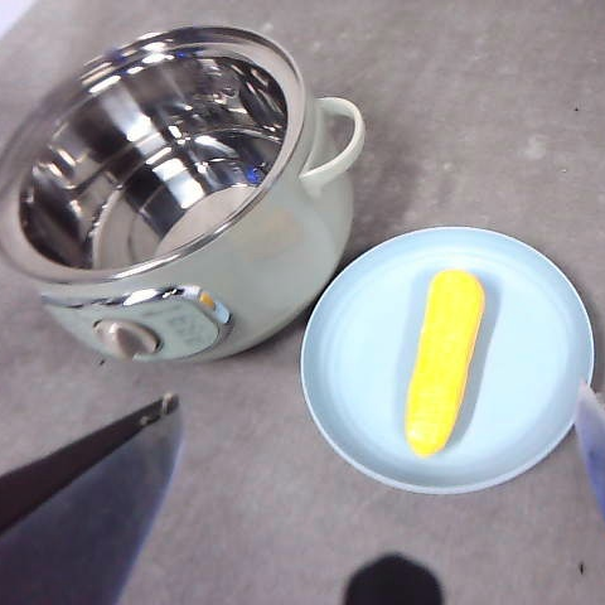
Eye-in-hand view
For the light-blue plate at (532, 358) to come early in a sideways sweep across the picture, which side should the sweep start on, left or right?
Right.
If this photo were mirrored left to right, would the yellow corn end up on the right half?
No.
Would the horizontal pixel coordinate of the centre be smaller than that of the yellow corn?
Yes.
